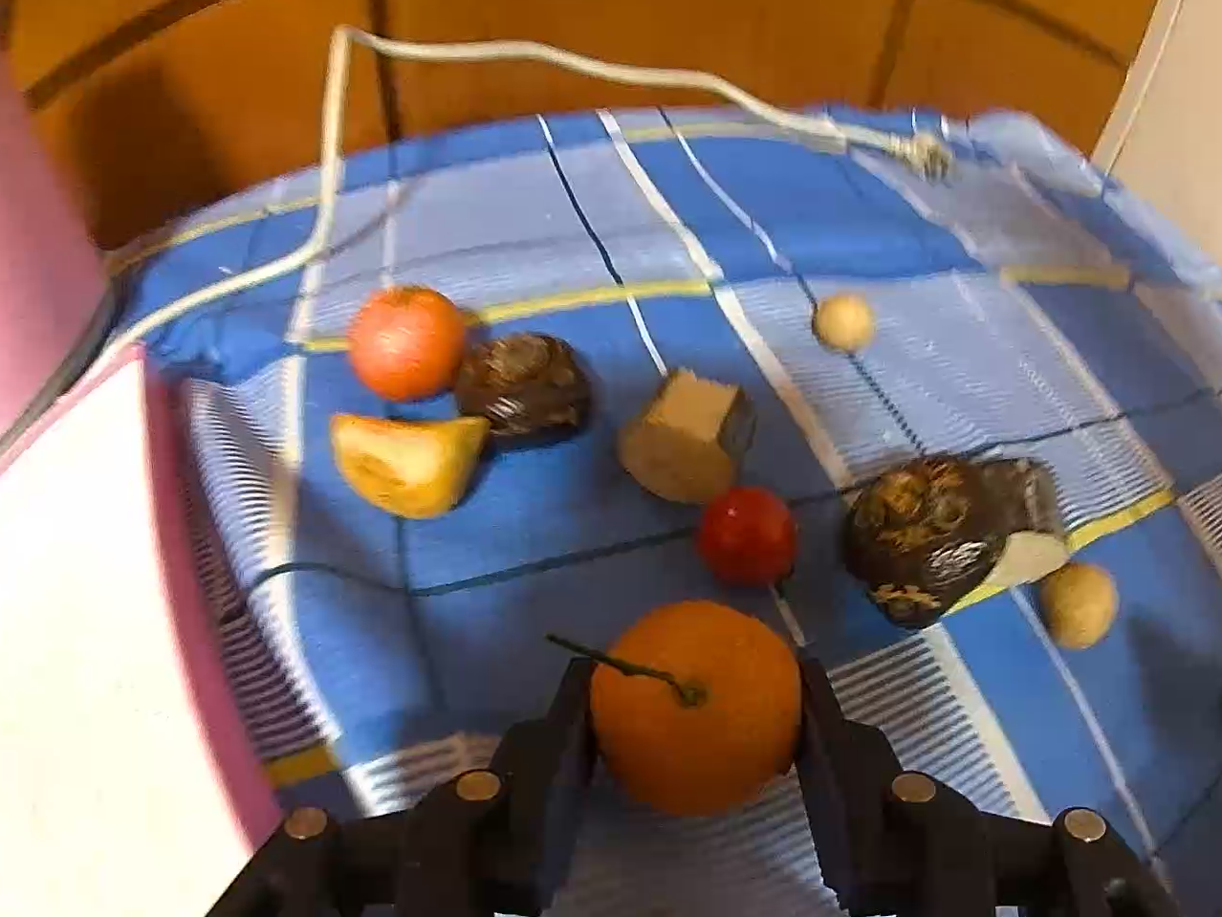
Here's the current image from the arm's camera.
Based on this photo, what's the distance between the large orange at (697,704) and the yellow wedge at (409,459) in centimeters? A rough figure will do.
10

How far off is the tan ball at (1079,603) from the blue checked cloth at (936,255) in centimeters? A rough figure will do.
21

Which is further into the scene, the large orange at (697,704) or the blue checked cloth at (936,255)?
blue checked cloth

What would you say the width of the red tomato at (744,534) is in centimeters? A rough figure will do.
3

